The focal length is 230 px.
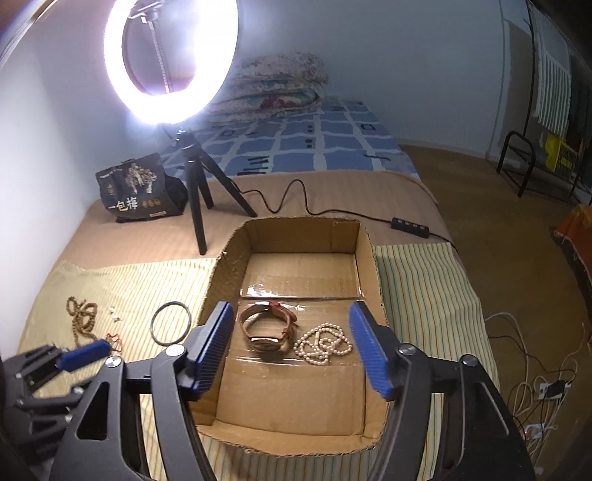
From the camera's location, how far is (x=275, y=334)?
0.244 m

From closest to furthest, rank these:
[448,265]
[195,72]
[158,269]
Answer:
1. [195,72]
2. [448,265]
3. [158,269]

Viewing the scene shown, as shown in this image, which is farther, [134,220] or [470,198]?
[470,198]

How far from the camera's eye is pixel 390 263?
0.298 metres

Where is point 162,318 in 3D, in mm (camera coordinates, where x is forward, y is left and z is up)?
(275, 183, -102)

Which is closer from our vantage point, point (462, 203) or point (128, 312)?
point (128, 312)

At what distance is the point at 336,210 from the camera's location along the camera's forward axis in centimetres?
39.5

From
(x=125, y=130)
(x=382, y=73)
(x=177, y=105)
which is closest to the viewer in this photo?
(x=177, y=105)

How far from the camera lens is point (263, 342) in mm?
220

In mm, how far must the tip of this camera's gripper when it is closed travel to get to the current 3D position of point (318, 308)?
141

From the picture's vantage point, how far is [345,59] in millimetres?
1016

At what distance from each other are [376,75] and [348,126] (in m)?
0.734

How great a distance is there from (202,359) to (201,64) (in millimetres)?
269

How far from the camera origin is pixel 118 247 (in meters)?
0.396

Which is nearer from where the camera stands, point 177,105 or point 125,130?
point 177,105

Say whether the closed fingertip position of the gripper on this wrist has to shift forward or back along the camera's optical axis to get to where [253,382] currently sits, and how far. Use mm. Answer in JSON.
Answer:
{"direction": "forward", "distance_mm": 76}

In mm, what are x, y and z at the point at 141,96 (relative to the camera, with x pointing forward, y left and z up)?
(227, 221, 220)

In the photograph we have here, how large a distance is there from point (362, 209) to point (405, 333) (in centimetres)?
23.4

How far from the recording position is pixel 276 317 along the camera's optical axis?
10.22 inches

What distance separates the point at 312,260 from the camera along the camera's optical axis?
314mm

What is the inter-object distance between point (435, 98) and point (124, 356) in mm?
1877

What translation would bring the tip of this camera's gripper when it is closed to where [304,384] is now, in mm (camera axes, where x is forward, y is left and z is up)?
(71, -12, -104)

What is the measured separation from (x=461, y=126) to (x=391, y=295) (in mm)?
1718

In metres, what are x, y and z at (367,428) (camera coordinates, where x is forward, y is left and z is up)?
(0.153, -0.071, -0.171)

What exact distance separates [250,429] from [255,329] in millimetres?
117

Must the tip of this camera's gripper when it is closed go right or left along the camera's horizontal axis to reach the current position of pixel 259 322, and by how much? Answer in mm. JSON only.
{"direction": "left", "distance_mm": 39}

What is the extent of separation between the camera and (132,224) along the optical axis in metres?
0.452
